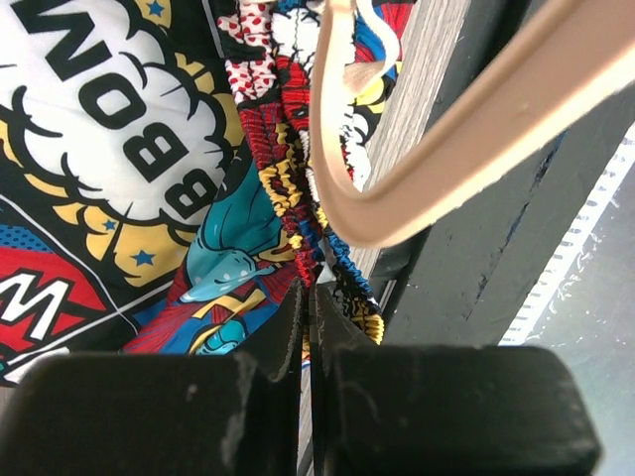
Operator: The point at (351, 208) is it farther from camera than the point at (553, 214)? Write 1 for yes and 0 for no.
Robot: 0
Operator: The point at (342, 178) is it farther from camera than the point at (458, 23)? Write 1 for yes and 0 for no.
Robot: 0
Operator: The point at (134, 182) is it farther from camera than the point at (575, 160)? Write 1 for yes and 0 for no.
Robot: 0
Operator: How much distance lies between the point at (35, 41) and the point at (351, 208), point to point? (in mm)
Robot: ~142mm
